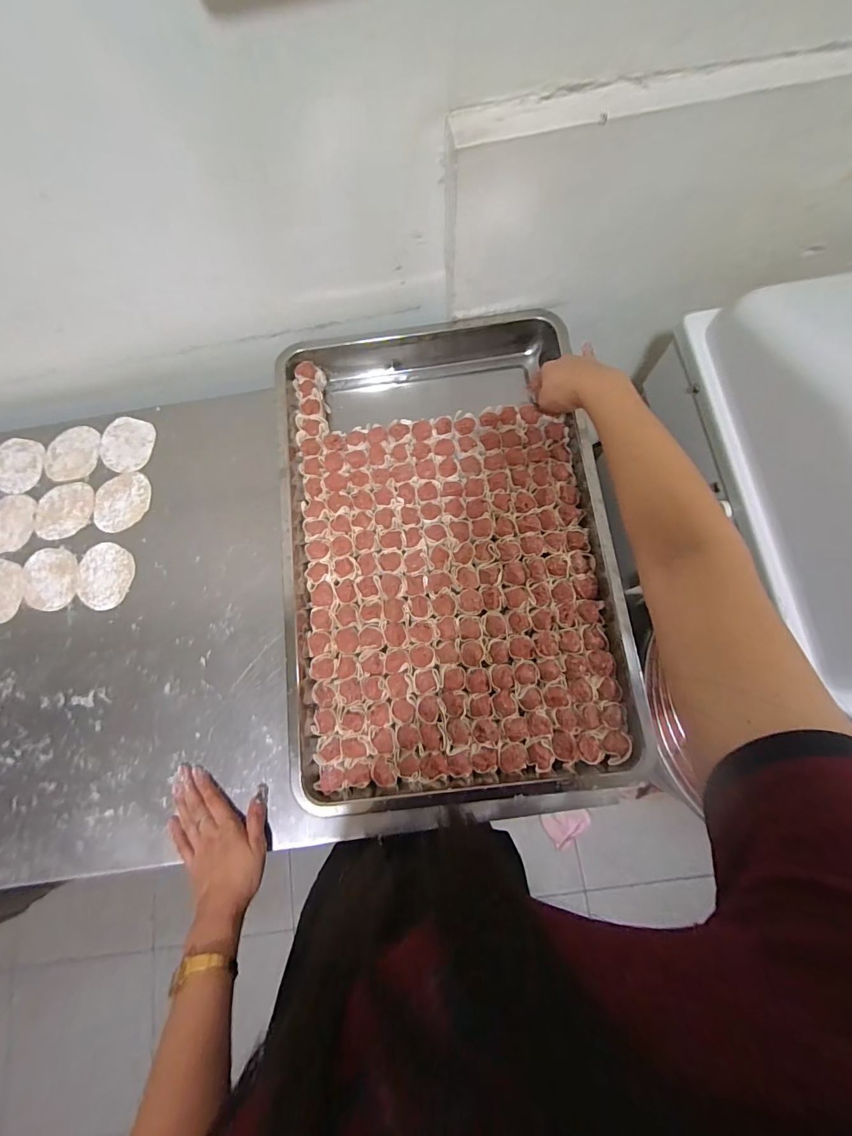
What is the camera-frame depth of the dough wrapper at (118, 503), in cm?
60.0
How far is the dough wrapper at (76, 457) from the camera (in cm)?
62.5
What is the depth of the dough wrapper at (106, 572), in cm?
58.2
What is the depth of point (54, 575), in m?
0.581
